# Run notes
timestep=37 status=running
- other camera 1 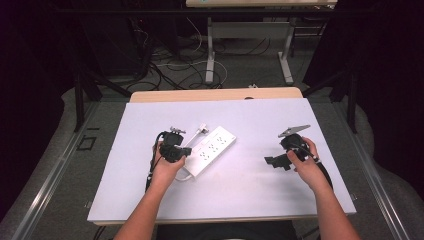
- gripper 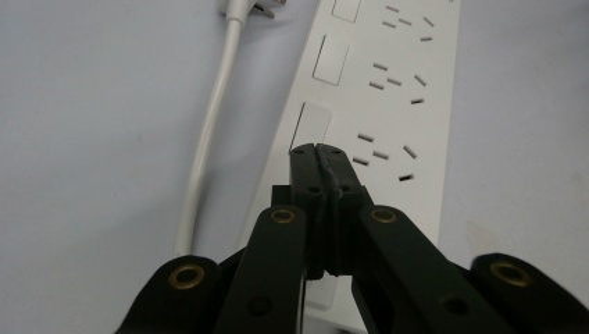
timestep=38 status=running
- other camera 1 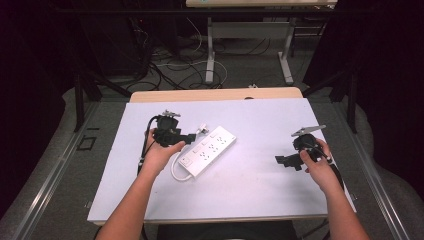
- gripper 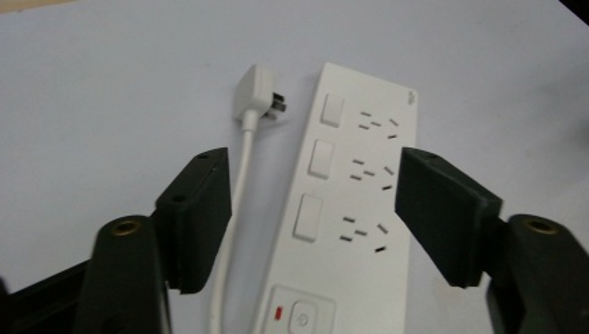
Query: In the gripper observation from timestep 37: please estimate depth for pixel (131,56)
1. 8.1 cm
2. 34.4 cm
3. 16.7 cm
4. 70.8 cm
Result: 3
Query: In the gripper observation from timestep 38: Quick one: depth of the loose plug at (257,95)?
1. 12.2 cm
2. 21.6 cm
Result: 2
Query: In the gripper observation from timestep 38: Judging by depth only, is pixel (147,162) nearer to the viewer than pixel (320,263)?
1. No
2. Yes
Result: 1
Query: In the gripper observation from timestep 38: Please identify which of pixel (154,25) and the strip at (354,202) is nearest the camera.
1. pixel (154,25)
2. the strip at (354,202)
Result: 2
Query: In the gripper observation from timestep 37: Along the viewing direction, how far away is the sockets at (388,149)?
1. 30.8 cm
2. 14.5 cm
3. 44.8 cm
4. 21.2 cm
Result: 2
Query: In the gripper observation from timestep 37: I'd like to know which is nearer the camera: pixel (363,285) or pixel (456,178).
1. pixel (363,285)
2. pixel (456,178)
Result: 1
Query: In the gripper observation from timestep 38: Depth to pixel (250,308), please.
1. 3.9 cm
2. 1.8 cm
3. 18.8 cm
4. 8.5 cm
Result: 3
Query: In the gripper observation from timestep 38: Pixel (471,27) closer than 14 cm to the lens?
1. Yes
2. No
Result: 2
